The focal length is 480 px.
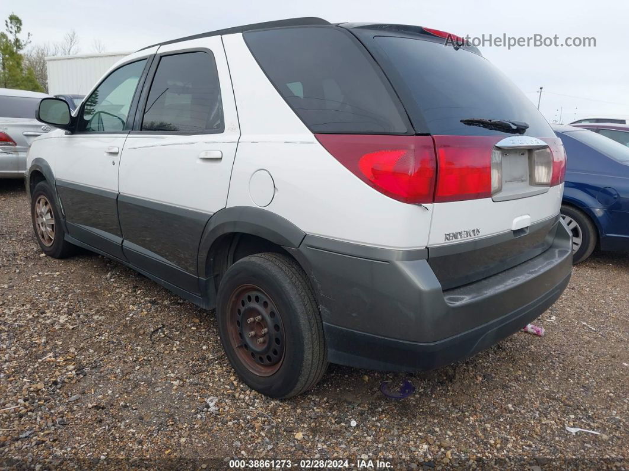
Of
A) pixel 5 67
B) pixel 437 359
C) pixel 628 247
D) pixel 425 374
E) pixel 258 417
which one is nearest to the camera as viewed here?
pixel 437 359

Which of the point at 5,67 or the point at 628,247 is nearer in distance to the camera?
the point at 628,247

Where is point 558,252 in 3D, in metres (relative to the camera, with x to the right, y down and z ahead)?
(1.39, 0.09, 2.72)

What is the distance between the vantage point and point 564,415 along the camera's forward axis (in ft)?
8.05

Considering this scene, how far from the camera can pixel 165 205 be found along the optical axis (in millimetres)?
2873

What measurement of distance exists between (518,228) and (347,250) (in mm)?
921

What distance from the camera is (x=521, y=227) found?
232cm

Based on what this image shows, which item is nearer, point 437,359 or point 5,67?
point 437,359

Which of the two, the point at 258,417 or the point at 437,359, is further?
the point at 258,417

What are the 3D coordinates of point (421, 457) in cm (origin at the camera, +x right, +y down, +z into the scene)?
(47, 98, 212)

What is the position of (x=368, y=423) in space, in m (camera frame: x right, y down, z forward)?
(0.26, 0.91, 2.33)

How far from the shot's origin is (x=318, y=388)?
260 cm

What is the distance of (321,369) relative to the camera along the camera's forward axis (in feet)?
7.47

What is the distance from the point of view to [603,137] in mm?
5449

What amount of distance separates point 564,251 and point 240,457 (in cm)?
206

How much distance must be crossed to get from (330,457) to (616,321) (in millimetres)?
2810

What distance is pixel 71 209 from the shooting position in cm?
393

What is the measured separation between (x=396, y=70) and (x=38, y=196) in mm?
3879

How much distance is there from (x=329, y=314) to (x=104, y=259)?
323cm

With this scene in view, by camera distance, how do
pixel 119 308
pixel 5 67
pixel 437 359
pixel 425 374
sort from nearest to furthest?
pixel 437 359, pixel 425 374, pixel 119 308, pixel 5 67

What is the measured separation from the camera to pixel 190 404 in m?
2.43

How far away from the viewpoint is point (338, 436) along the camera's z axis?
222cm

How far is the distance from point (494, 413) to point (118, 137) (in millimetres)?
2919
